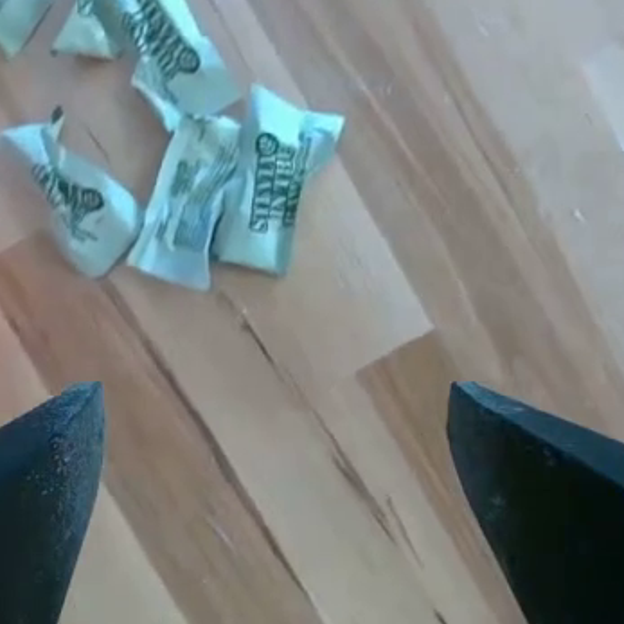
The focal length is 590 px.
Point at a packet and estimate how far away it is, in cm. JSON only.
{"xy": [288, 137], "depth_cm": 19.9}
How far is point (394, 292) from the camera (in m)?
0.207
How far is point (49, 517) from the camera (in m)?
0.081
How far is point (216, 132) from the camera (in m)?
0.203
